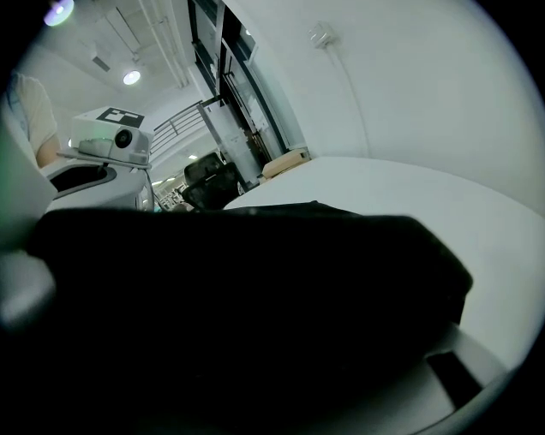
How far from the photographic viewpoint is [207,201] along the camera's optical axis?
105.6 centimetres

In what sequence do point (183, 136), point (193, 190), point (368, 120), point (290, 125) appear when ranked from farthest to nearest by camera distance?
point (183, 136), point (290, 125), point (193, 190), point (368, 120)

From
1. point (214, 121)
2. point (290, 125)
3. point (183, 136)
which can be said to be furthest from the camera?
point (183, 136)

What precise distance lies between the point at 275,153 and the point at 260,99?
890mm

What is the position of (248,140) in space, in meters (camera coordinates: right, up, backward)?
(-0.578, 1.820, -2.767)

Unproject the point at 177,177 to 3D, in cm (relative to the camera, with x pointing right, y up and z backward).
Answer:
(-314.0, 130.8, -361.4)

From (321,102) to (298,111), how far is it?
182 millimetres

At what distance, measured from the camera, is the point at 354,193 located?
27.3 cm

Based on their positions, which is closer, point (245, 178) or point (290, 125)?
point (290, 125)

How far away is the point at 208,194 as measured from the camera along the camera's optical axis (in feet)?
3.353

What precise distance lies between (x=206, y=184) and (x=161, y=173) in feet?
14.895

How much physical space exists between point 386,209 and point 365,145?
382mm

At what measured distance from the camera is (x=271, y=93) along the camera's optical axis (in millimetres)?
1116

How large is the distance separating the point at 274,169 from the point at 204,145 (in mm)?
4128

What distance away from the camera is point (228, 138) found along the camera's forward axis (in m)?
2.674

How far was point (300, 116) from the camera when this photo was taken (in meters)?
0.613

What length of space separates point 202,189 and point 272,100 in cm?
128.1

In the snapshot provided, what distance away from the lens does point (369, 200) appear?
23.1 centimetres

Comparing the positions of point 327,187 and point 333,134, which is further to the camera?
point 333,134

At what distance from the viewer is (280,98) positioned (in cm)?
106.3

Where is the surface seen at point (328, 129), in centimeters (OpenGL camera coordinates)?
(27.1, 42.0, -52.0)

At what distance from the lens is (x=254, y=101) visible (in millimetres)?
1448

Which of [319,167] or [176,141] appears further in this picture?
[176,141]
